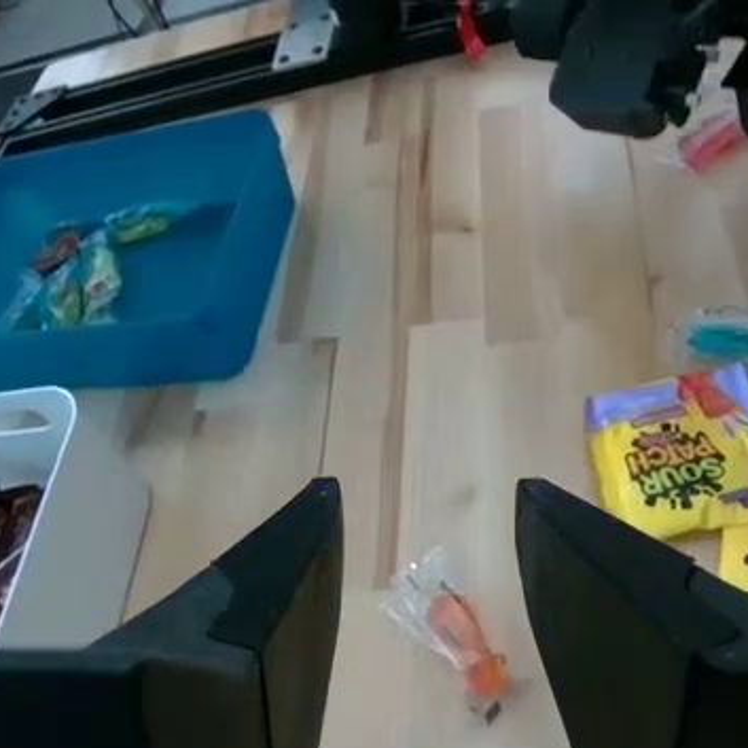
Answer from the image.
Input: left or right: gripper position relative to the white bin at pixel 15,437 in the image?
A: right
B: left
Output: A: right
Input: Would a person carrying the yellow candy packet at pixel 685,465 over to the white bin at pixel 15,437 have to move it toward the right or the left side of the photo?
A: left
B: right
Output: A: left
